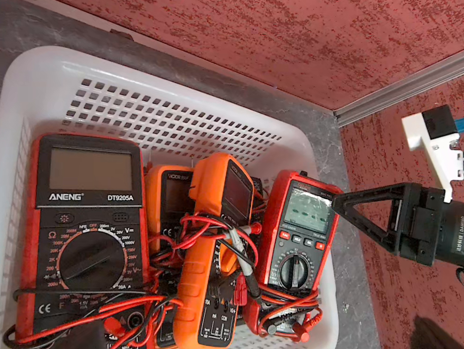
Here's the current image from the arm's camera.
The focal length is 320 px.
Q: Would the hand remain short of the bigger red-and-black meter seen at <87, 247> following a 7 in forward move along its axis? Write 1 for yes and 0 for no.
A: 0
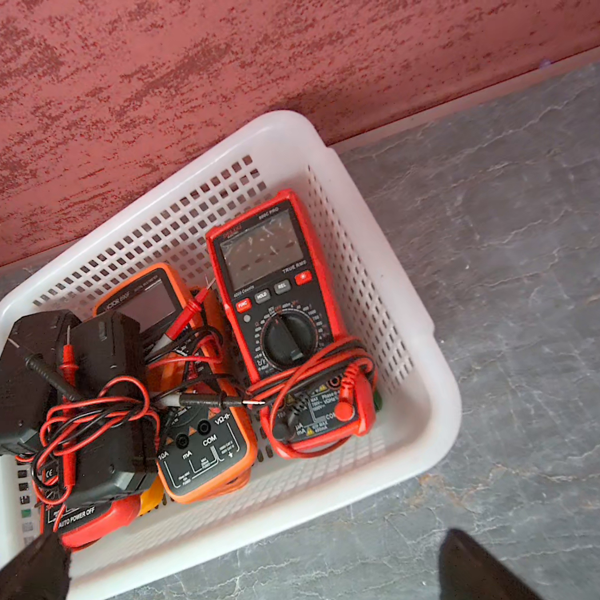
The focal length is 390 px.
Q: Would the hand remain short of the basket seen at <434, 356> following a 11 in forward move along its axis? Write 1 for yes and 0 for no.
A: 0
